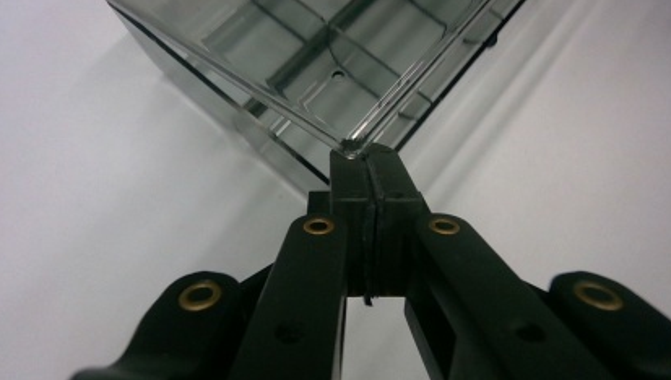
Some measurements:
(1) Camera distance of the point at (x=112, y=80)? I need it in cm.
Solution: about 17.3 cm
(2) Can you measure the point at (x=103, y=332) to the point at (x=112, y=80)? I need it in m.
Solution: about 0.118 m
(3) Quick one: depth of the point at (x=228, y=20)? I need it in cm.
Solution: about 18.5 cm
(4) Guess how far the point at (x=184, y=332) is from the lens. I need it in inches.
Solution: about 2.1 in
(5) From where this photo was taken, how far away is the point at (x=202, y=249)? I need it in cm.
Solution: about 15.6 cm
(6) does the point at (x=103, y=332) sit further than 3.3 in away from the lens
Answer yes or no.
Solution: yes
